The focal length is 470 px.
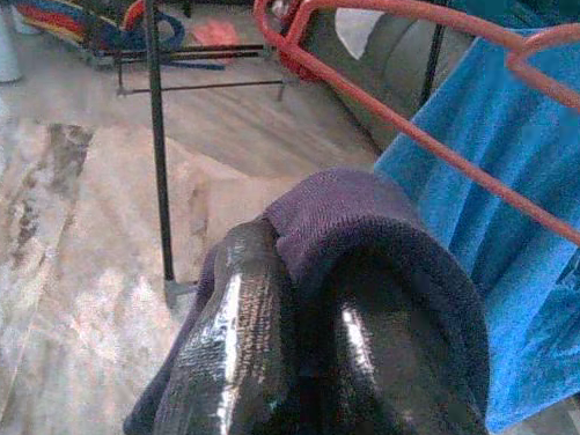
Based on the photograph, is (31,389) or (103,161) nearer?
(31,389)

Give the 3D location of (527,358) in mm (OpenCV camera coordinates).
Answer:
(277, 164, 562)

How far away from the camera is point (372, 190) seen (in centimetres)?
8.2

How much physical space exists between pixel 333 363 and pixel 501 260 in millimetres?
481

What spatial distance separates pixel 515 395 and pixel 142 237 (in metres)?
0.70

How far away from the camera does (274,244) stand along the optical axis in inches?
3.19

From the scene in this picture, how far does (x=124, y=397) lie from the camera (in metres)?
0.74

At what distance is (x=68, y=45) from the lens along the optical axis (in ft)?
4.07

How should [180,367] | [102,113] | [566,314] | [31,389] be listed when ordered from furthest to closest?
[102,113]
[31,389]
[566,314]
[180,367]

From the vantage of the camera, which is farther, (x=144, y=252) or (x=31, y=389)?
(x=144, y=252)

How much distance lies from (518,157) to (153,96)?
0.49m

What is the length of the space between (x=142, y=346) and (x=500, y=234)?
0.60 m

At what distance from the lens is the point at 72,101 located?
111.8 cm

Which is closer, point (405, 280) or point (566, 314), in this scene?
point (405, 280)

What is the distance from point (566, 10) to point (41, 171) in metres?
1.04

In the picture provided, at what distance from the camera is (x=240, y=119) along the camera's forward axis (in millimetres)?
1235

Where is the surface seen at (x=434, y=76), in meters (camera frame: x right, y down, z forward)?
(0.296, -0.289, 0.981)

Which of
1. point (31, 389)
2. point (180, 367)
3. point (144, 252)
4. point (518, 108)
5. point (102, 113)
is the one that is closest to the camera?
point (180, 367)

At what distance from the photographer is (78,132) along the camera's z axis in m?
1.06

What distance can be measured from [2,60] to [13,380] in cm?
75.5

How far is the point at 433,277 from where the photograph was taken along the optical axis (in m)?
0.07

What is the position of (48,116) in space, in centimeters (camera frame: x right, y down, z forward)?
(-56.5, -23.7, 106.9)

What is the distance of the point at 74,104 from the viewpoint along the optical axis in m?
1.11
